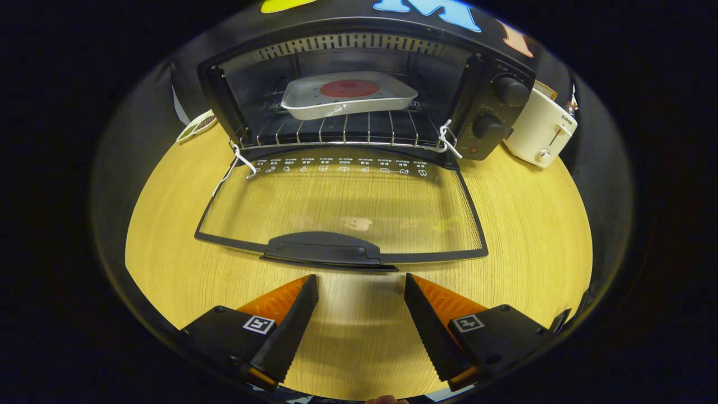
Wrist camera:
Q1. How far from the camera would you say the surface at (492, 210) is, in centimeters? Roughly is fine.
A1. 18 cm

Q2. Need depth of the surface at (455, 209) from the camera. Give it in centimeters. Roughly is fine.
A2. 18 cm

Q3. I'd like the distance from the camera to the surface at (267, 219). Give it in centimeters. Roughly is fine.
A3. 17 cm

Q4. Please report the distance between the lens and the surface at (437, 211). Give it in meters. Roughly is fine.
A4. 0.18 m

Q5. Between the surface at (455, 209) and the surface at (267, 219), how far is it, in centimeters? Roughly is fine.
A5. 20 cm

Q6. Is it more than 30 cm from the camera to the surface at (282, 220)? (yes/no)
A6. no

